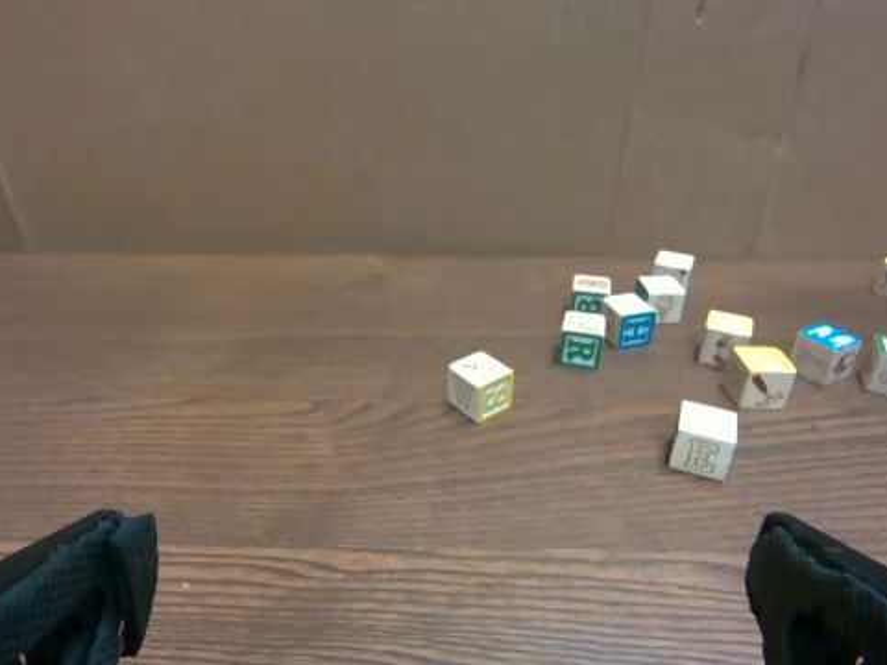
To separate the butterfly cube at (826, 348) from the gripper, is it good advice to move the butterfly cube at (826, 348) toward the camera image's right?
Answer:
yes
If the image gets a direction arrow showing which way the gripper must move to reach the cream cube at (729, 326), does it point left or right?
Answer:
right
